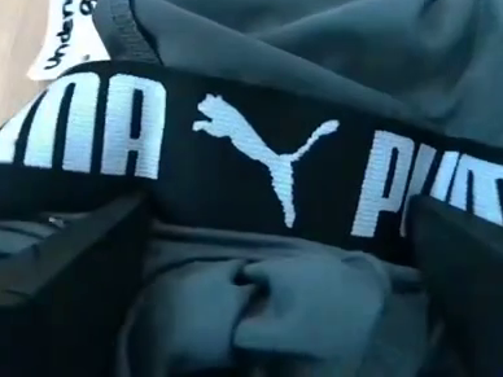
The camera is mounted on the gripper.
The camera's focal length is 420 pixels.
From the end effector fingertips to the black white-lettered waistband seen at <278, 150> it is 0.8in.
